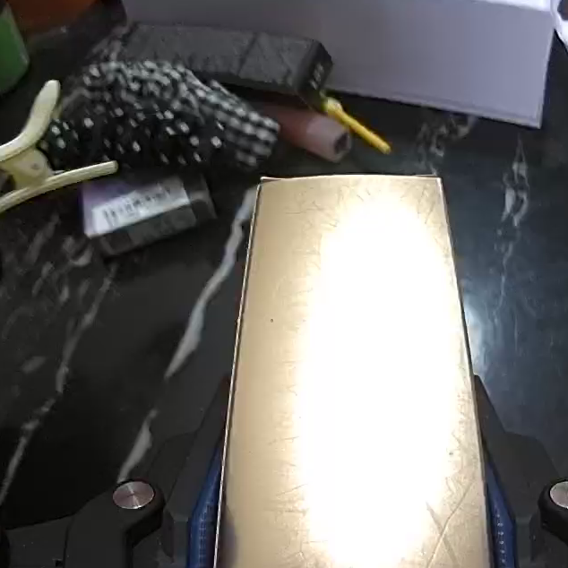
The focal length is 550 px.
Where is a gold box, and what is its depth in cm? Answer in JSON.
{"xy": [351, 506], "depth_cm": 8.2}
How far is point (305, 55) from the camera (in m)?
0.21
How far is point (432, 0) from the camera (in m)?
0.21
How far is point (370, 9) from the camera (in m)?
0.22
